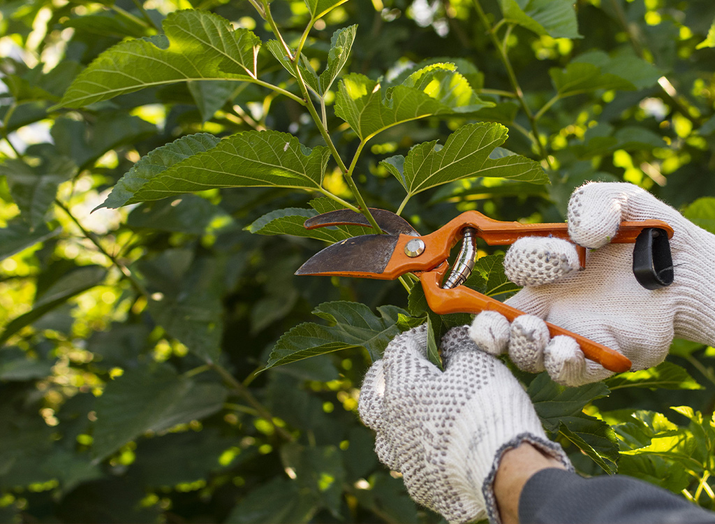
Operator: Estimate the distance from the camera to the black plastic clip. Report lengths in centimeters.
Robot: 41 centimeters
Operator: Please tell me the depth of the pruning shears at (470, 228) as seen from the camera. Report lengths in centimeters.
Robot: 44 centimeters
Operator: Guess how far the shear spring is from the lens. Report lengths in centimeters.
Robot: 43 centimeters
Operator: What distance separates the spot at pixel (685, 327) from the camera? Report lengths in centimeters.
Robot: 42 centimeters
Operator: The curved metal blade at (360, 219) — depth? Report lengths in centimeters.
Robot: 46 centimeters
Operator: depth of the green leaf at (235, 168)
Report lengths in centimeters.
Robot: 43 centimeters
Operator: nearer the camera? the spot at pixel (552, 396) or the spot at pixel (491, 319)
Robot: the spot at pixel (491, 319)
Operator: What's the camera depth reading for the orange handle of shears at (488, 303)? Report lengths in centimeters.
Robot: 41 centimeters
